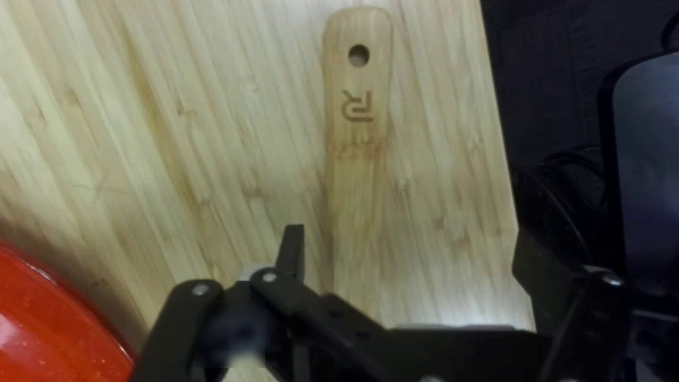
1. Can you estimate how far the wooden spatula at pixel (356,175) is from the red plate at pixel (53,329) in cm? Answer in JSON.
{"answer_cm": 14}
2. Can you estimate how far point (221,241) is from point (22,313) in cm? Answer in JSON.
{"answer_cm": 9}
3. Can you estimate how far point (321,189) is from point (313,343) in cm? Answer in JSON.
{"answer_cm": 8}
